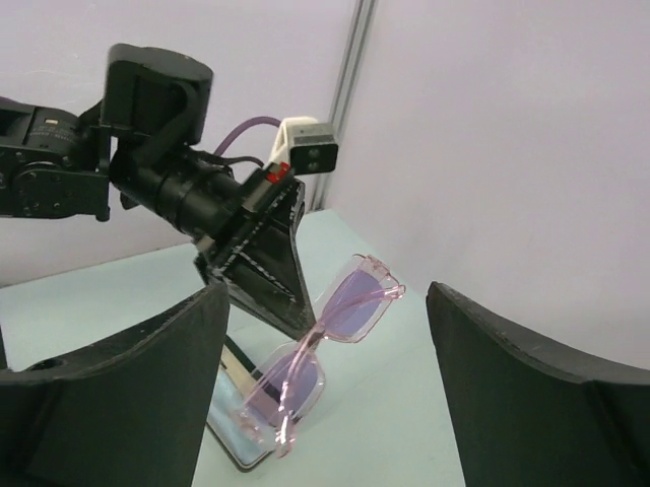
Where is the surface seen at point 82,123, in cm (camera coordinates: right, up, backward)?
(-18.6, 9.2, -29.6)

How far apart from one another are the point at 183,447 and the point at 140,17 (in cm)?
65.2

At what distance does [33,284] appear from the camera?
666 millimetres

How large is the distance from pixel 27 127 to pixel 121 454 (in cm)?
28.3

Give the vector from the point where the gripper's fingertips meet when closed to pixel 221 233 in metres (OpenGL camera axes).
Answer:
(-0.074, 0.025, -0.130)

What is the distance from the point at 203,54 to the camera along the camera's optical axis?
2.143 ft

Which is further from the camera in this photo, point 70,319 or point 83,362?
point 70,319

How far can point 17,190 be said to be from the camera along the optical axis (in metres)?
0.254

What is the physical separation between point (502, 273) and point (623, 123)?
28.3 cm

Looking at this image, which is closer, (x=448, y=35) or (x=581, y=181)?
(x=581, y=181)

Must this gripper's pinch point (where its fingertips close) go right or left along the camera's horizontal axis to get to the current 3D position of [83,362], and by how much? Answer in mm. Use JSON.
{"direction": "left", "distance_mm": 46}

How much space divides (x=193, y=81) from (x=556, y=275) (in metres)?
0.576

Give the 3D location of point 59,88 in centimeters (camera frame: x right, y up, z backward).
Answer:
(-39.2, 22.8, -57.0)

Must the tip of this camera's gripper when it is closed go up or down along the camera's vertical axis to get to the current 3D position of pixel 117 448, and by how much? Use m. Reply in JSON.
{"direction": "down", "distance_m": 0.021}

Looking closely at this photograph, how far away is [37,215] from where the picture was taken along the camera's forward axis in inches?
10.58

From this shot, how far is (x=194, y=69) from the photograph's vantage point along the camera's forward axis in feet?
0.923

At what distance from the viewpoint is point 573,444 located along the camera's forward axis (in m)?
0.062

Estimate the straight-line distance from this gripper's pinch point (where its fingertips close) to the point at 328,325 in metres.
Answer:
0.130

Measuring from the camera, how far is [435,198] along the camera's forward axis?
748mm

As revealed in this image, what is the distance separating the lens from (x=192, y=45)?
0.634m

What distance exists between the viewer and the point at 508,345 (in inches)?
3.39

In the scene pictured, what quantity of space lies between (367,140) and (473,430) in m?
0.797

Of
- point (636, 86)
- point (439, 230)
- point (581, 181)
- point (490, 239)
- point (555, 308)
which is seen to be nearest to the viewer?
point (636, 86)

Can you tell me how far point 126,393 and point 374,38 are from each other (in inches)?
32.31

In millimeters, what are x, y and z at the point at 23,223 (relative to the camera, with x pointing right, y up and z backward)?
(-516, 38, -663)

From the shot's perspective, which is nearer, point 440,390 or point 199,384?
point 199,384

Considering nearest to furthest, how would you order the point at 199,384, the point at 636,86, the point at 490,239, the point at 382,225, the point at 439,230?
1. the point at 199,384
2. the point at 636,86
3. the point at 490,239
4. the point at 439,230
5. the point at 382,225
